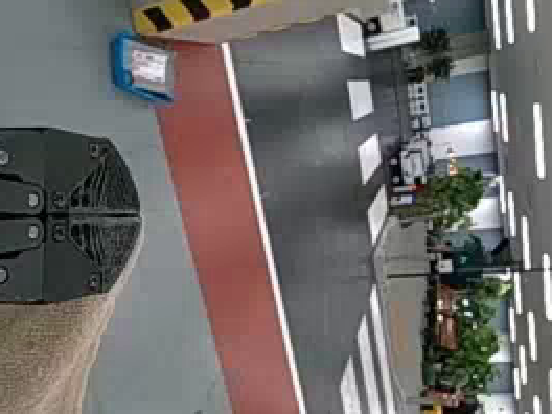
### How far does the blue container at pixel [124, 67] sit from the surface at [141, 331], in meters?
About 1.1 m.

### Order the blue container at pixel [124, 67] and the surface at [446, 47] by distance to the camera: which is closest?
The blue container at pixel [124, 67] is in front.

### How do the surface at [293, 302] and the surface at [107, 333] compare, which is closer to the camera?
Closer: the surface at [107, 333]

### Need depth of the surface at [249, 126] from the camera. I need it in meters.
That's 3.1 m.

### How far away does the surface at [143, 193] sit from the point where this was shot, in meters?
Depth: 1.9 m.

